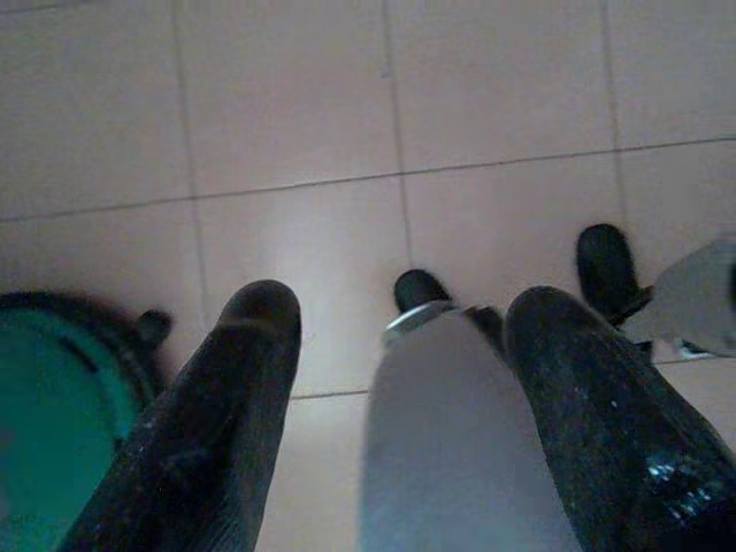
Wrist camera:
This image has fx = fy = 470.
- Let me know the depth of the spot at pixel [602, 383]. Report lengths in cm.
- About 6.7 cm.
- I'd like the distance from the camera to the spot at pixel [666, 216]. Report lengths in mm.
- The depth is 612 mm.
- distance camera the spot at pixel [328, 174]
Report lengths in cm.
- 63.1 cm or so.
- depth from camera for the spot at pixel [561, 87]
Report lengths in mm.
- 605 mm.
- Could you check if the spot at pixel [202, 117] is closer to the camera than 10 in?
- no
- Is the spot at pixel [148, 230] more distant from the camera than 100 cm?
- no
